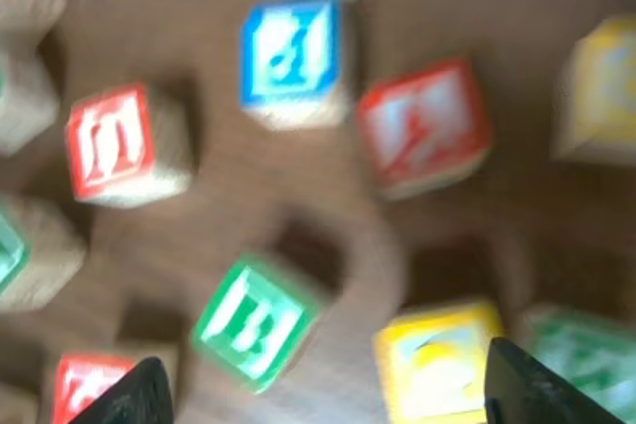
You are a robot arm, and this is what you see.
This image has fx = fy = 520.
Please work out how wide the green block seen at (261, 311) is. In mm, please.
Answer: Roughly 31mm.
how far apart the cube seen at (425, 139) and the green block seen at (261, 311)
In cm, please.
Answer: Roughly 7.1cm.
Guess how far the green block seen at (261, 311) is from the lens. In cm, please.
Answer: Roughly 15.9cm.
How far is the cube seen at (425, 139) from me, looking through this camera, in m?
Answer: Roughly 0.153m.
